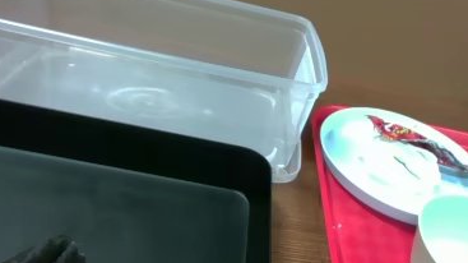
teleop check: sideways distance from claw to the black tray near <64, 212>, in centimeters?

15 cm left

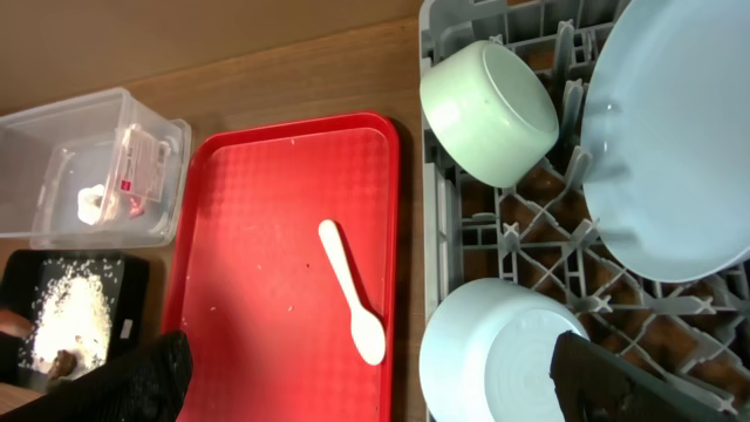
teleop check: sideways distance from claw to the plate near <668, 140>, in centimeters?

19 cm right

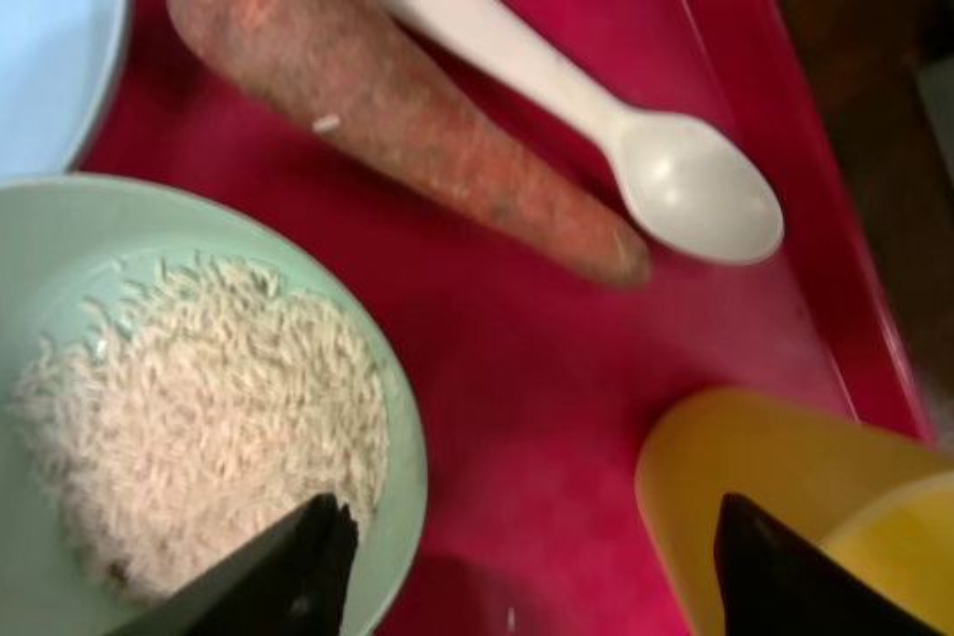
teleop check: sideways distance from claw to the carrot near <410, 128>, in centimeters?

3 cm left

